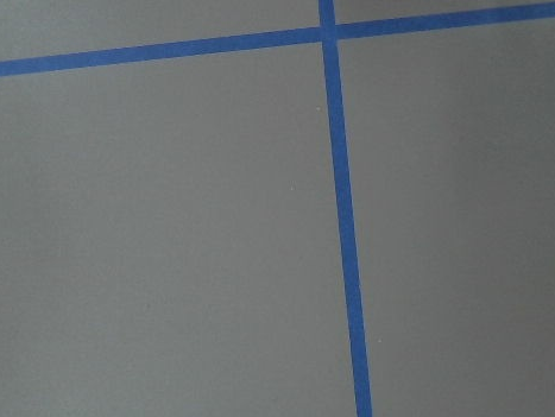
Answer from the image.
Seen from the camera, the spot at (157, 213) lies at a depth of 369 mm.
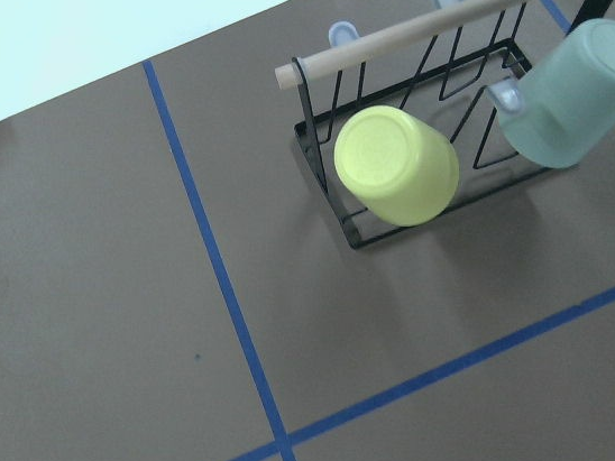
Seen from the camera, the spot at (171, 374) lies at a depth of 453 mm.
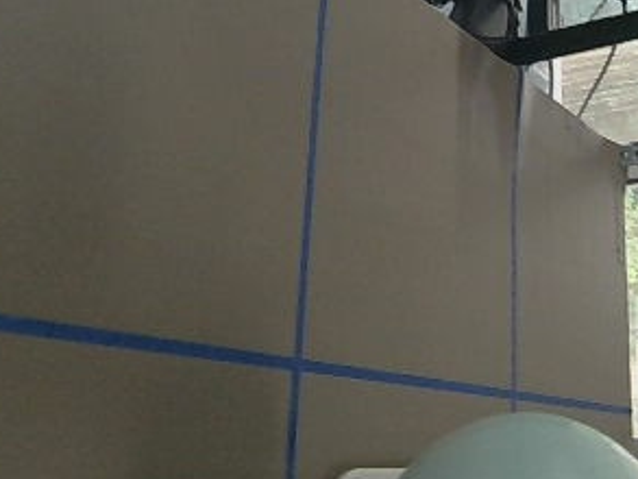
Seen from the camera, the spot at (545, 295) lies at a depth of 1202 mm.
